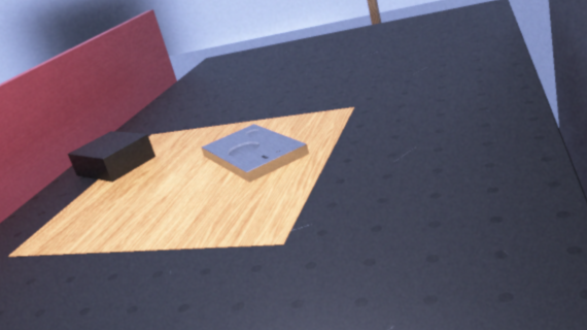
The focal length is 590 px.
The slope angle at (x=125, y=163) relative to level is 90°.
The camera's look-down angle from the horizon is 23°.
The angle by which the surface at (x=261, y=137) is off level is 3°.
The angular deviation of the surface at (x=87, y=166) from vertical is 0°.
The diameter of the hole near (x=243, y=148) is 2.0 inches.
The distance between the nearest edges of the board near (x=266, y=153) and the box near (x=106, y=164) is 4.2 inches.
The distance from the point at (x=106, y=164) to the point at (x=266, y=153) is 10.8 inches.
